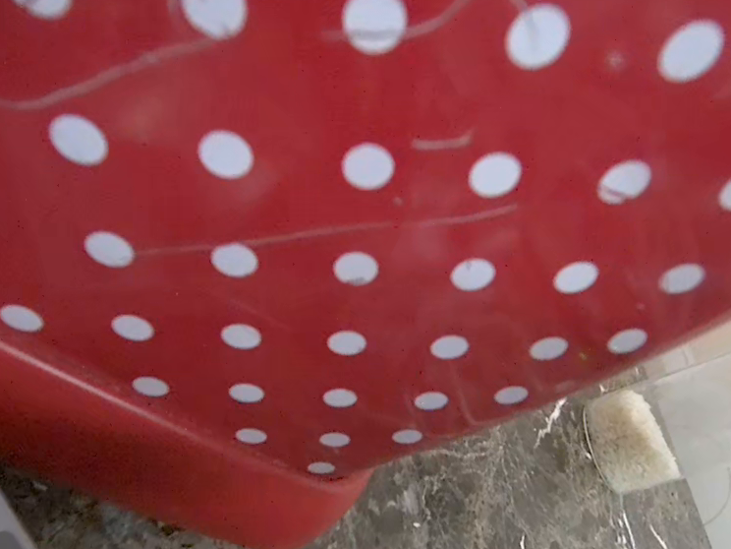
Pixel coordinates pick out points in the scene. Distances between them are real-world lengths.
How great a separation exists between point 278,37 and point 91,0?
0.018 metres

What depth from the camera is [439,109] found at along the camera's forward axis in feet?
0.251

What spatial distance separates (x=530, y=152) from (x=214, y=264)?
45 mm

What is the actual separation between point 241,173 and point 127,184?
0.048ft

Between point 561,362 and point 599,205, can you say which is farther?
point 561,362

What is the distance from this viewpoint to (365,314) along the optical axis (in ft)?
0.337

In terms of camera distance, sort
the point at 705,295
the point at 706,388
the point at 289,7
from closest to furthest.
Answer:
the point at 289,7 → the point at 705,295 → the point at 706,388

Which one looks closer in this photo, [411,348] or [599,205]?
[599,205]

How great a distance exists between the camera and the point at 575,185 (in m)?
0.085

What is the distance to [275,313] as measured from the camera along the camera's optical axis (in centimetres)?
10.2

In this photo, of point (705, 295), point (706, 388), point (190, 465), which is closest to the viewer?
point (705, 295)

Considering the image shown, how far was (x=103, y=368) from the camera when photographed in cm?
11.4

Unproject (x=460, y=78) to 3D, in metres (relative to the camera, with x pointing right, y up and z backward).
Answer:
(0.010, 0.020, -0.074)

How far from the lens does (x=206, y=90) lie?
7.5cm

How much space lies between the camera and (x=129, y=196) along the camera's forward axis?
0.086 m

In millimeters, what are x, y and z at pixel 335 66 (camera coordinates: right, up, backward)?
(-3, 20, -73)

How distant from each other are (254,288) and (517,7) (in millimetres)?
51

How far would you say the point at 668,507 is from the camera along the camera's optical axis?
0.539 metres

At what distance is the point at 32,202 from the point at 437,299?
0.186 feet

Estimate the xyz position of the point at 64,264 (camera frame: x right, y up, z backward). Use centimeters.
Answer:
(-4.3, 0.1, -9.5)

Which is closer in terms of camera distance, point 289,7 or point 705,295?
point 289,7

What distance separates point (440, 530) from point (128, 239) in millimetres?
202

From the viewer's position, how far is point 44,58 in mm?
73
